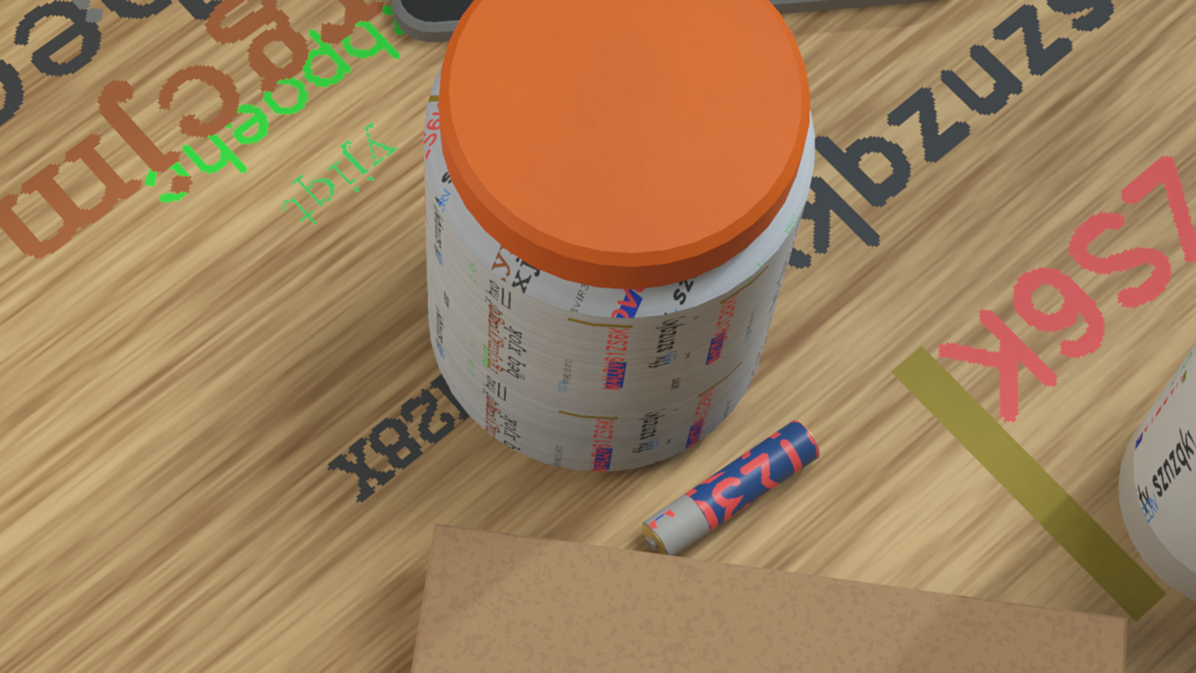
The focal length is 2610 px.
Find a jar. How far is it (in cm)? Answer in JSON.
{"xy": [611, 218], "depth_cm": 50.0}
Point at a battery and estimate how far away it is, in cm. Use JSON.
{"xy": [730, 489], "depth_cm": 59.3}
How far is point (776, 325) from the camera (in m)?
0.621
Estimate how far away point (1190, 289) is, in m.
0.630
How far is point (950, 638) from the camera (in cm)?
56.1
